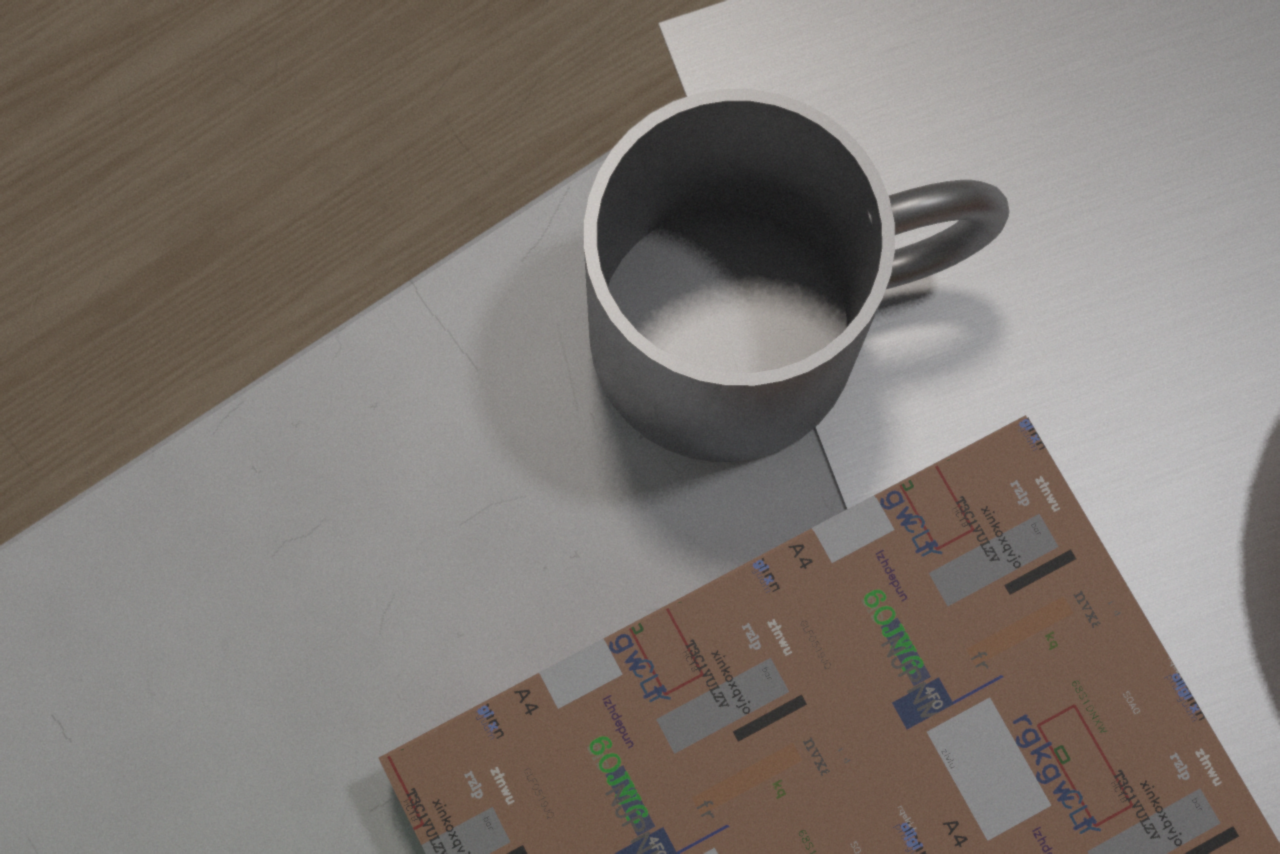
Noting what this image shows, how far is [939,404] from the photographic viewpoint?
0.576 m

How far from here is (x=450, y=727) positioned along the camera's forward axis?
52.7 cm

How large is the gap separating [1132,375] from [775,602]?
12.6 cm

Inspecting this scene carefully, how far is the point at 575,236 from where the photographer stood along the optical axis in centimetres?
58.8

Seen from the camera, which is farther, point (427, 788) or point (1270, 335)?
point (1270, 335)

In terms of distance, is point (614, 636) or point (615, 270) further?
point (615, 270)

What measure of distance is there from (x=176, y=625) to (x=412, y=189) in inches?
27.67

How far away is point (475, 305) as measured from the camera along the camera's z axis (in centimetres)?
58.3

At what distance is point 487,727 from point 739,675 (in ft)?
0.214

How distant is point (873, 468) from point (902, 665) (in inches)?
2.52

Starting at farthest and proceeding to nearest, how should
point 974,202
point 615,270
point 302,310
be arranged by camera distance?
point 302,310
point 615,270
point 974,202

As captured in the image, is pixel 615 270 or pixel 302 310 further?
pixel 302 310

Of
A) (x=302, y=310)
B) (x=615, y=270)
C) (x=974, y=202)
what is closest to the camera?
(x=974, y=202)

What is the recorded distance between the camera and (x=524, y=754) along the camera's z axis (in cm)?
52.5

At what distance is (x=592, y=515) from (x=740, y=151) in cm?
10.8

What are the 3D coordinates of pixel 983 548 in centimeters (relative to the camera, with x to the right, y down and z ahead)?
(8.9, 3.1, 53.8)

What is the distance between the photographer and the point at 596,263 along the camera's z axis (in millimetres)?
495

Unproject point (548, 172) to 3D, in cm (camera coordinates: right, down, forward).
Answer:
(-5.4, -15.2, 124.1)

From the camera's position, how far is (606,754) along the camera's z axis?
0.525 metres

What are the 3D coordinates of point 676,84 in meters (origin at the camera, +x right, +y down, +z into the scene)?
(0.022, -0.206, 1.254)

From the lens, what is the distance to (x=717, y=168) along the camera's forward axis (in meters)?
0.551

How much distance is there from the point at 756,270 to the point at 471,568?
4.50 inches

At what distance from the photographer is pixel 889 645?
1.746ft
